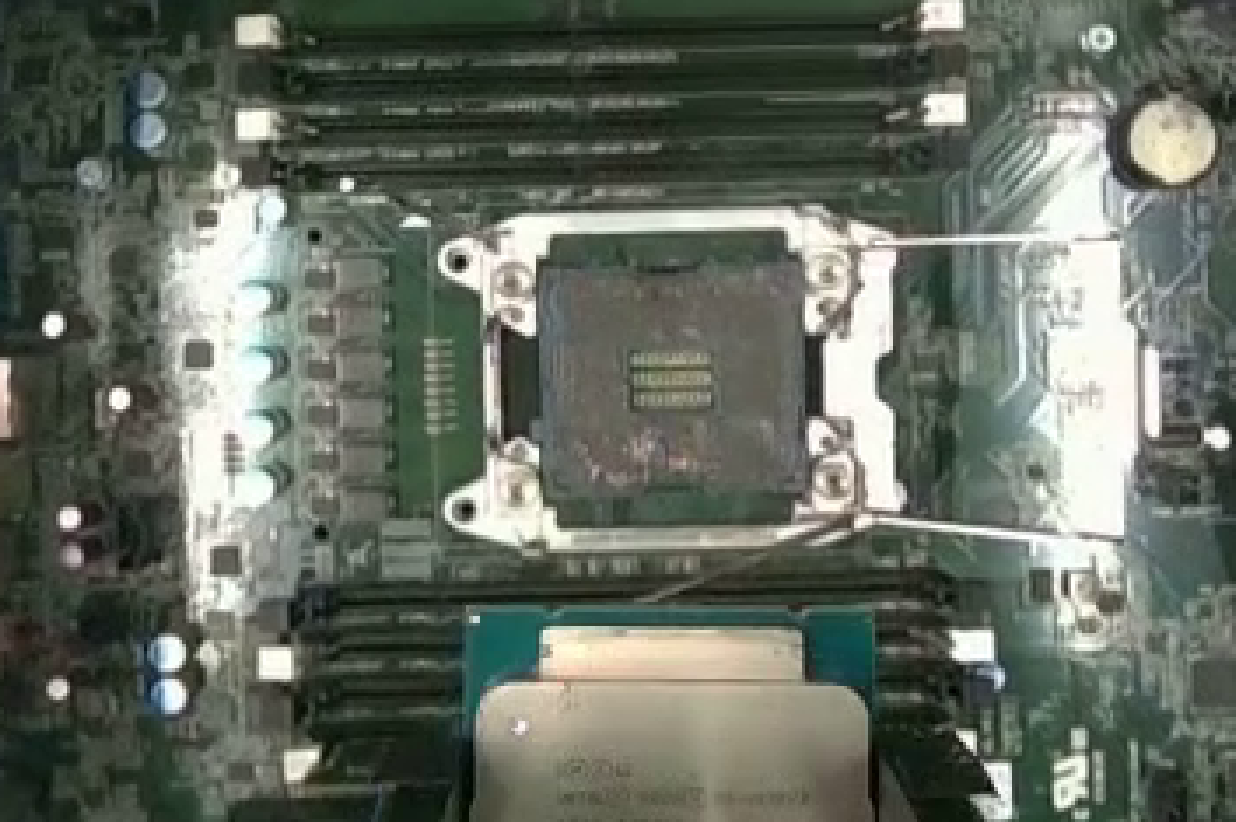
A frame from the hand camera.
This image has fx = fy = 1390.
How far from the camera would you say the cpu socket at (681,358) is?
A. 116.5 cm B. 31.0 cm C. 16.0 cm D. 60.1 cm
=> B.
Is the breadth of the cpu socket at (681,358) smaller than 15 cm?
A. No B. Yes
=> B.
